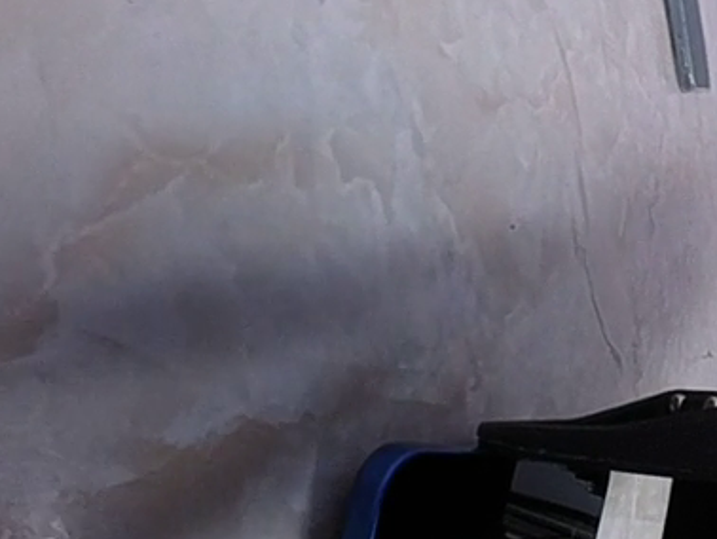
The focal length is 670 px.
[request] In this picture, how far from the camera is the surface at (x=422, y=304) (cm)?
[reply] 15.8 cm.
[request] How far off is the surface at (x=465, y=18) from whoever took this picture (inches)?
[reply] 7.0 in.
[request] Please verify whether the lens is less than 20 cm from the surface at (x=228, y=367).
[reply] Yep.
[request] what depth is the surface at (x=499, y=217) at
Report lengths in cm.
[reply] 18.9 cm.
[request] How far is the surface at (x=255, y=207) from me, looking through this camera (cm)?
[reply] 12.0 cm.
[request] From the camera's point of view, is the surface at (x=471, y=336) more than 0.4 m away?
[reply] Nope.
